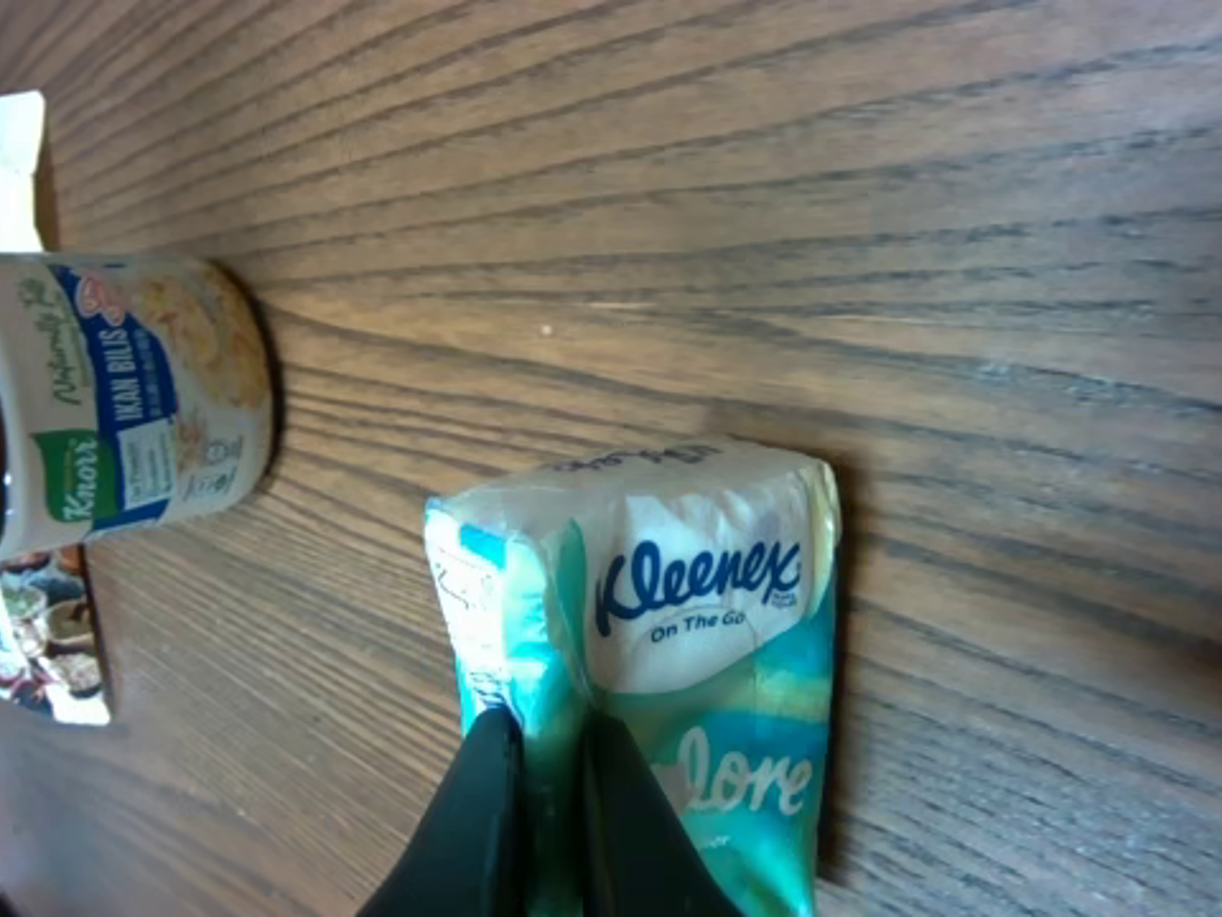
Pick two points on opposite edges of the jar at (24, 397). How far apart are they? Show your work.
Real size ≈ 6.1 cm
Opposite edges: (24, 255), (24, 551)
Size in pixels = 551 - 255 = 296 px
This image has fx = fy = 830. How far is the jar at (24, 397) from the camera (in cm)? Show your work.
Distance = focal length · real size / size in pixels = 830 · 6.1 / 296 = 17.1 cm
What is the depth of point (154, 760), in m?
0.298
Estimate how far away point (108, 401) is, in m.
0.169
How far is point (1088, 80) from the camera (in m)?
0.089
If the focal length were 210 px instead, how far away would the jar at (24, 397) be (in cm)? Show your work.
Distance = focal length · real size / size in pixels = 210 · 6.1 / 296 = 4.3 cm
